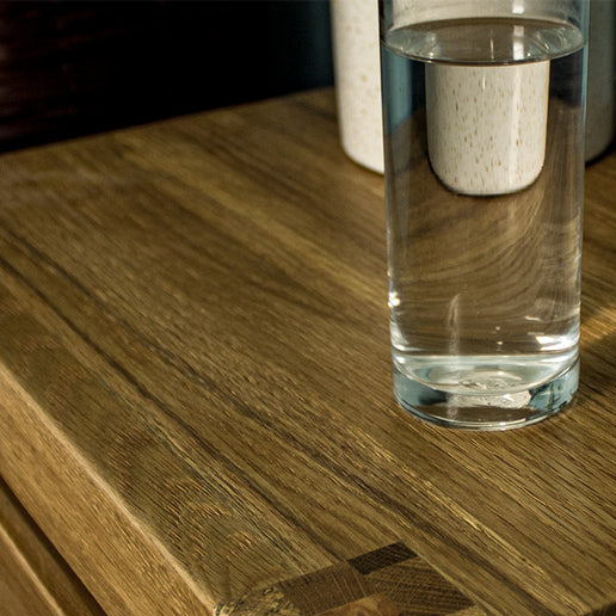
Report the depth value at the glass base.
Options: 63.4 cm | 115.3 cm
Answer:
63.4 cm
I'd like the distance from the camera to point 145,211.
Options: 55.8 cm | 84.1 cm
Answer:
84.1 cm
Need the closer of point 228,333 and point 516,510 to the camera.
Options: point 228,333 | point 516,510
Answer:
point 516,510
